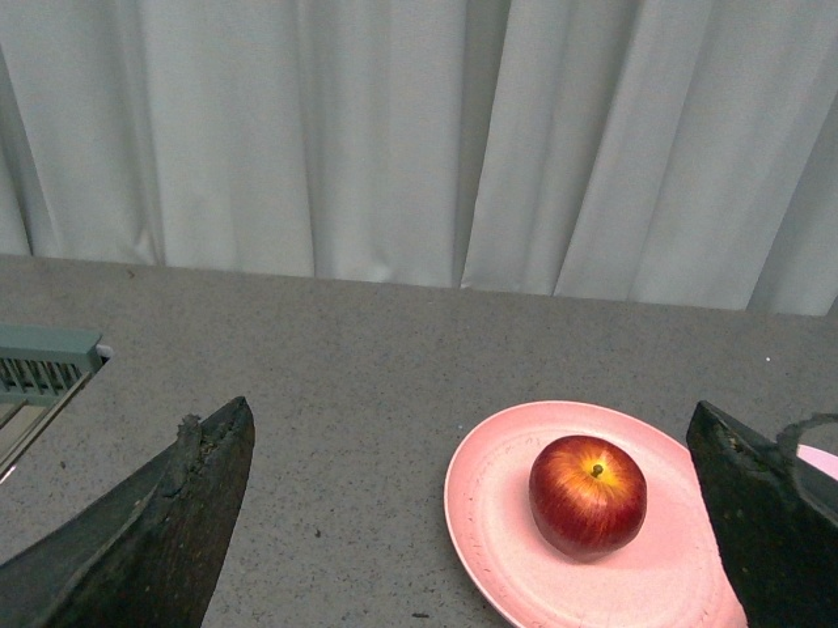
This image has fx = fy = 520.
Which of the two, the apple or the plate at (664, 578), is closer to the fingers of the gripper? closer: the apple
